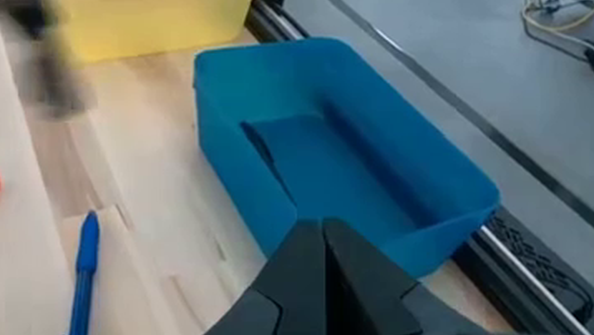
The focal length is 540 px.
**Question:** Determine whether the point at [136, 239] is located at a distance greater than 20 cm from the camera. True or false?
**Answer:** true

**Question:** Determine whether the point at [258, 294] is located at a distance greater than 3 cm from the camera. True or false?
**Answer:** true

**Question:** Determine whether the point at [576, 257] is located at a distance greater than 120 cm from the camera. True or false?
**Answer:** true

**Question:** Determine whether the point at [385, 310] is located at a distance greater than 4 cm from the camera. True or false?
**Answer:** true

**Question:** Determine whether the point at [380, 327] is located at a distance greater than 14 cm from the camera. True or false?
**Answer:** false

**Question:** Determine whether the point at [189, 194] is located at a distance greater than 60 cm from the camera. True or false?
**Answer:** false

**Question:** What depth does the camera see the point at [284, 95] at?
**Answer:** 42.1 cm

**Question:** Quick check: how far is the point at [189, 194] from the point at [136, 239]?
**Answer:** 5.1 cm

